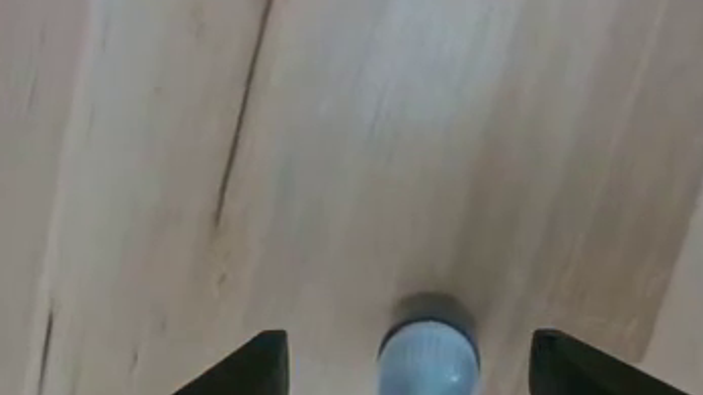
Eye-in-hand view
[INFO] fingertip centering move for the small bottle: Right 0 mm / up 3 mm.
